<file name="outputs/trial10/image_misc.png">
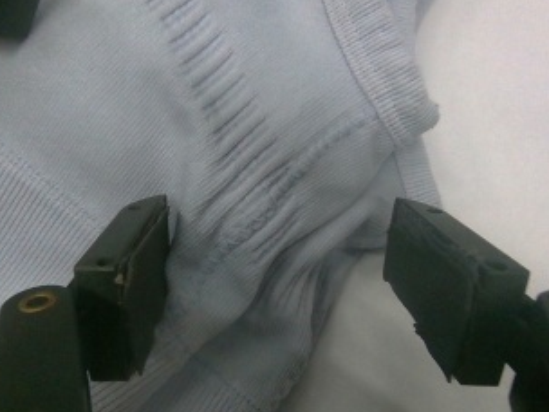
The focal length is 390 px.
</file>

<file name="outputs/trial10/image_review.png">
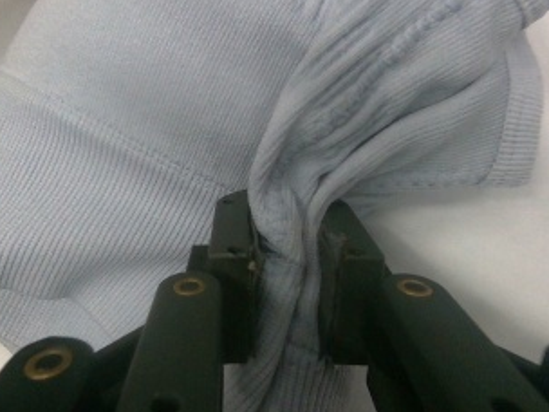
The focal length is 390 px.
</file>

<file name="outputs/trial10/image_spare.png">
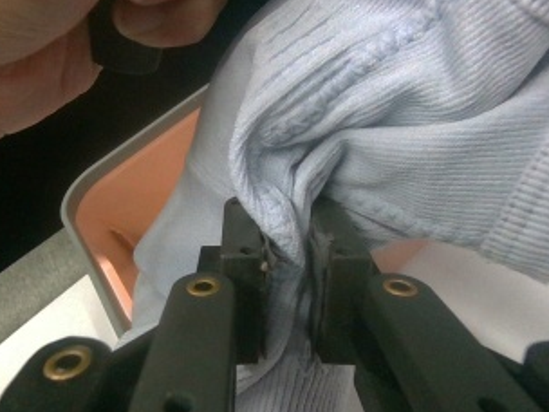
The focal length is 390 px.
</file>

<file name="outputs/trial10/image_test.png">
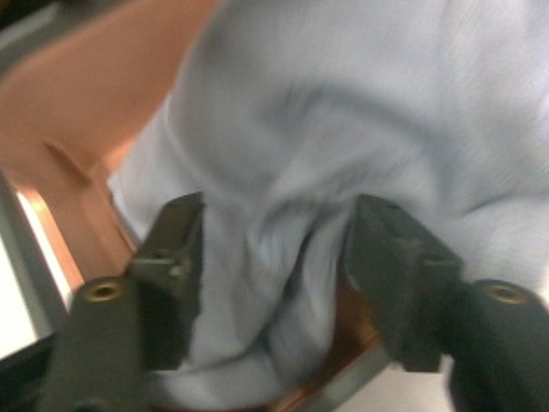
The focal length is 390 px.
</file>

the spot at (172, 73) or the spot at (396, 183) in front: the spot at (396, 183)
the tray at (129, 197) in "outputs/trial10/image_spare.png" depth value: 311 millimeters
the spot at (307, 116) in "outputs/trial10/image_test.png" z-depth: 134 millimeters
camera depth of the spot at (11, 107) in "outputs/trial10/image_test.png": 169 millimeters
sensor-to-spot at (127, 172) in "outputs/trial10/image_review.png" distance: 95 millimeters
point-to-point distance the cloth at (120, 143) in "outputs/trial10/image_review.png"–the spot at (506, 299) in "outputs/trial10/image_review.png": 109 millimeters
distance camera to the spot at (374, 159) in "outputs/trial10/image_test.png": 107 millimeters
